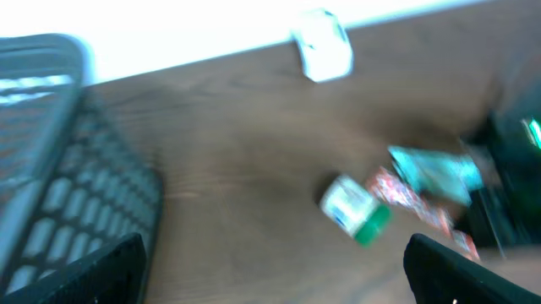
### Give me the range from the camera to pixel <183, 233>. I need it in centimetres.
About 44.5 centimeters.

### Give me the range from the camera to pixel <44, 19>. I need it in centimetres.
About 51.7 centimeters.

### Give me the range from the camera to pixel <312, 251>. I need it in centimetres.
About 41.1 centimeters.

